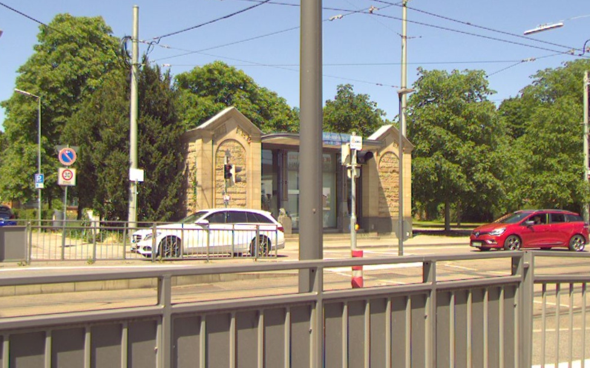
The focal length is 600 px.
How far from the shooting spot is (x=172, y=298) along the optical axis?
9.19 m

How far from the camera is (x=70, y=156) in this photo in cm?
2100

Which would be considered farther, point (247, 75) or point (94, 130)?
point (247, 75)

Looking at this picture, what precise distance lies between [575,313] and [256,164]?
57.6 feet

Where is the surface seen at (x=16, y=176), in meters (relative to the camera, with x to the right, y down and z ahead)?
(-16.69, -0.44, 34.35)

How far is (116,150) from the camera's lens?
22683mm

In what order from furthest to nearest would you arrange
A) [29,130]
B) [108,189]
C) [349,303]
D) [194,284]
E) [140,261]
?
[29,130], [108,189], [140,261], [194,284], [349,303]

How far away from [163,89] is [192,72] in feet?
67.6

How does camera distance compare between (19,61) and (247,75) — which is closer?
(19,61)

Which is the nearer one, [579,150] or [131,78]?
[131,78]

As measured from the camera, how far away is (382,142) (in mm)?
29921

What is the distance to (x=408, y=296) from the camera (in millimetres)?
9865

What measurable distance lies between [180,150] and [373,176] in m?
9.80

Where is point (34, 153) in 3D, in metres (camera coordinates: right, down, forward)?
(-15.98, -1.82, 35.16)

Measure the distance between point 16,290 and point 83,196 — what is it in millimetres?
15295

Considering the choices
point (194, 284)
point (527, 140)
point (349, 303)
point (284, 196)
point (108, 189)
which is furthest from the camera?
point (527, 140)

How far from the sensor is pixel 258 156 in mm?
31237

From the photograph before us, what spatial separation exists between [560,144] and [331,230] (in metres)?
23.2

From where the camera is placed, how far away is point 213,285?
36.1 feet

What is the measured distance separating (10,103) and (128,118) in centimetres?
1731

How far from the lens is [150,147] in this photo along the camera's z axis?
23.3 meters

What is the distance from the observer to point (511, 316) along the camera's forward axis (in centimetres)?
822

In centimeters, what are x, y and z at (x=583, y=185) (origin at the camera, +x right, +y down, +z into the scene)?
(1882, 12, 4123)
